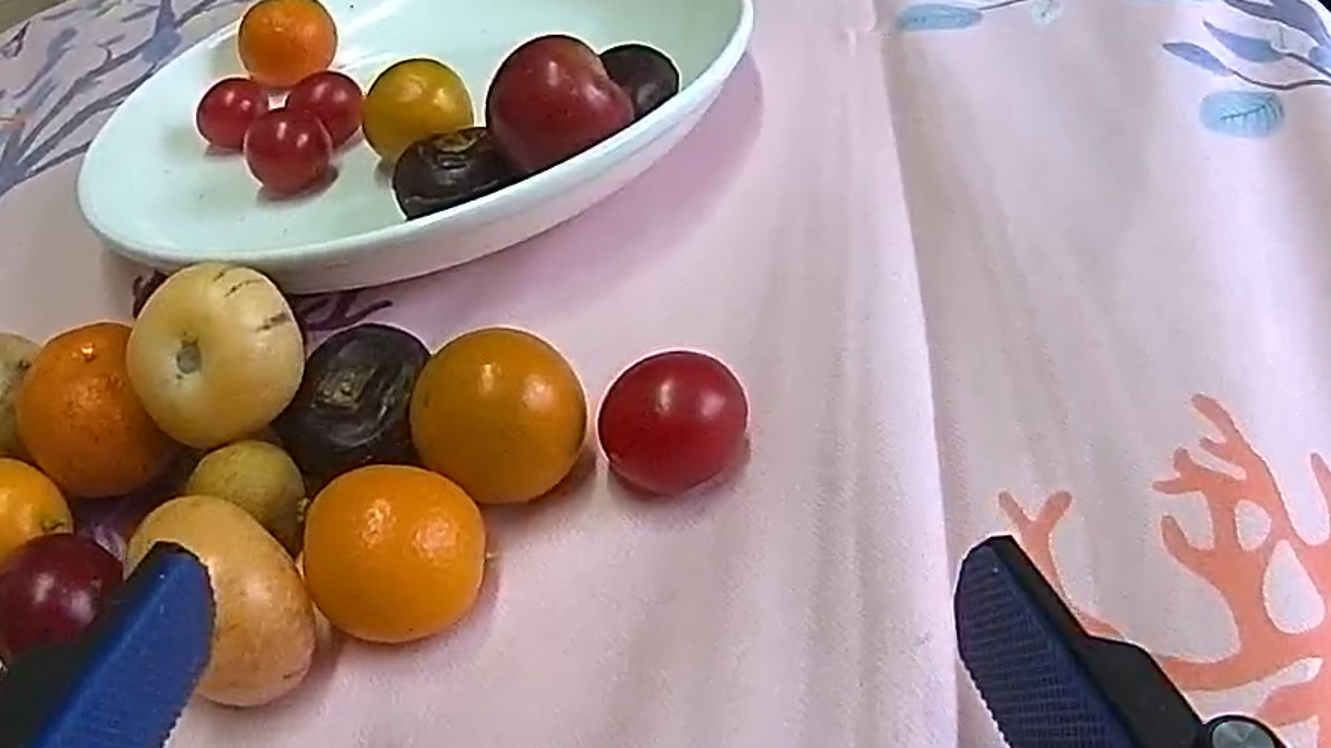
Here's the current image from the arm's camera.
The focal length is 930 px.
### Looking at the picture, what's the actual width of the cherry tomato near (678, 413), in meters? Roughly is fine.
That'd be about 0.03 meters.

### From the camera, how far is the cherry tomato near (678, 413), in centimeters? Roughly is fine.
Somewhere near 19 centimeters.

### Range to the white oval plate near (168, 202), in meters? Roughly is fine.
I'd say 0.33 meters.

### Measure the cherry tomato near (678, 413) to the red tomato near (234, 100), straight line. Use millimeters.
Roughly 247 millimeters.

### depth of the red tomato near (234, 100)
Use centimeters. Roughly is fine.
Roughly 35 centimeters.

